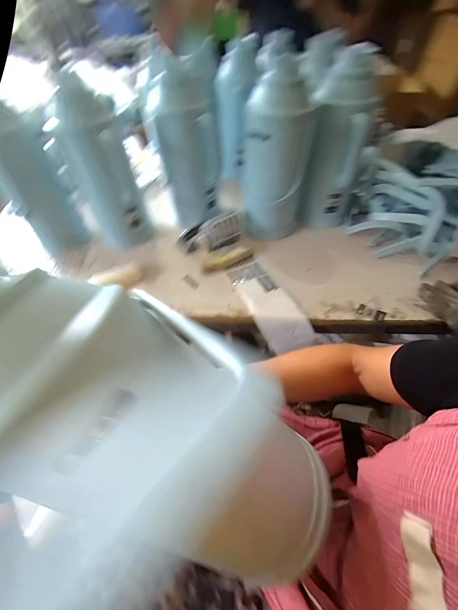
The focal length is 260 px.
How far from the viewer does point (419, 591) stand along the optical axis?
173 millimetres

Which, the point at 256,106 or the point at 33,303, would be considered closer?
the point at 33,303

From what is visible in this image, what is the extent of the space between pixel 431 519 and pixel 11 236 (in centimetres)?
118.7

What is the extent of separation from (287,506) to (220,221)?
0.569m

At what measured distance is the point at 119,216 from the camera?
67.1 cm

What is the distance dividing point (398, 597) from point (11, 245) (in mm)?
1183

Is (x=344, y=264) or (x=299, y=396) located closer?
(x=299, y=396)

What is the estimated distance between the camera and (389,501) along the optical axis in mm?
209

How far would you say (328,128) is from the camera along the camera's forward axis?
1.826 ft

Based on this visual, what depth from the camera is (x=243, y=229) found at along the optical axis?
26.97 inches

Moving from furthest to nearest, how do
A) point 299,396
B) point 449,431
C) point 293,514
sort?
point 299,396
point 293,514
point 449,431

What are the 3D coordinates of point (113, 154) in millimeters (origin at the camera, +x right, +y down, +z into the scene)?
(-254, -332, 569)

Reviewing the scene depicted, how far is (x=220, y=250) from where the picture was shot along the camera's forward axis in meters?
0.663

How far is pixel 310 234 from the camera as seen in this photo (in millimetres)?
725

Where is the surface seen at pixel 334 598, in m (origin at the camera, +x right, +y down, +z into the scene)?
(0.122, 0.338, 0.298)

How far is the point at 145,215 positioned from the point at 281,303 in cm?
46.0

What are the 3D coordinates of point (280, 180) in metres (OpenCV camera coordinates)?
(0.143, -0.342, 0.713)

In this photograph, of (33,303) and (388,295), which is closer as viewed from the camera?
(33,303)

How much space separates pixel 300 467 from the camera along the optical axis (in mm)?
299

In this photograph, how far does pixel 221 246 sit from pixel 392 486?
56.7 centimetres

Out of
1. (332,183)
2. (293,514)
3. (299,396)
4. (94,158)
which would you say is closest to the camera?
(293,514)

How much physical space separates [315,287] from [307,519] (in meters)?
0.448

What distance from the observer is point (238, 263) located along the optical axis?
66.9 centimetres
